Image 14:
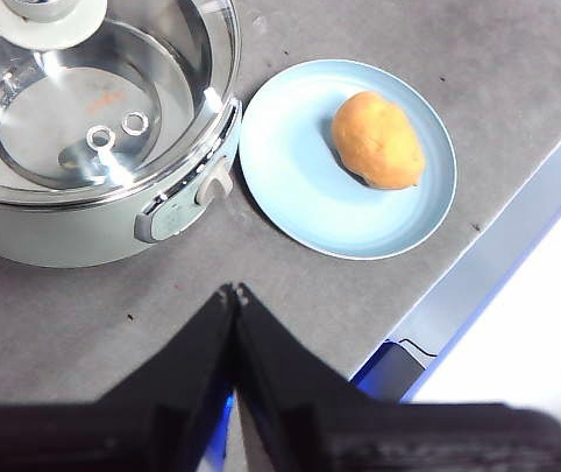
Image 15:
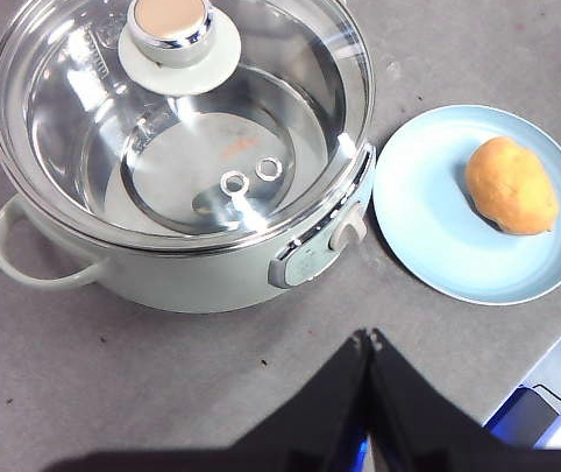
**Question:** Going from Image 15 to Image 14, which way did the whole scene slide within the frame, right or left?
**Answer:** left

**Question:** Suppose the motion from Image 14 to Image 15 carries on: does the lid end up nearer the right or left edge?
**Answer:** right

